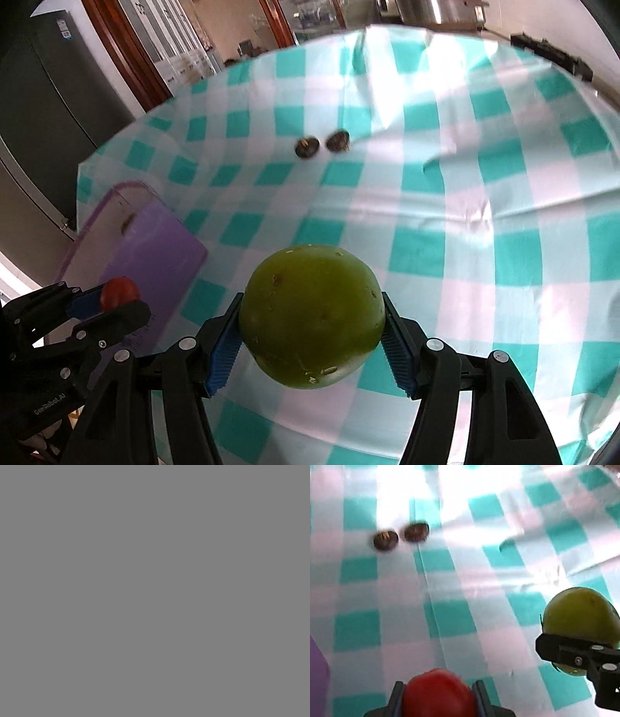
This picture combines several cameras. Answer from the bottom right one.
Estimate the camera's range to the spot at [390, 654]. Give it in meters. Approx. 0.257 m
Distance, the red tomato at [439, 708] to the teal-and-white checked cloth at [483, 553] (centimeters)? Approx. 32.9 cm
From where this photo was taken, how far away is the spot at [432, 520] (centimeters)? Approx. 42.9 cm
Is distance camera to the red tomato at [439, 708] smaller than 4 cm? No
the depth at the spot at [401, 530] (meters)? Approx. 0.410 m
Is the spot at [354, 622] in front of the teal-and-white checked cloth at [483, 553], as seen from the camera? Yes
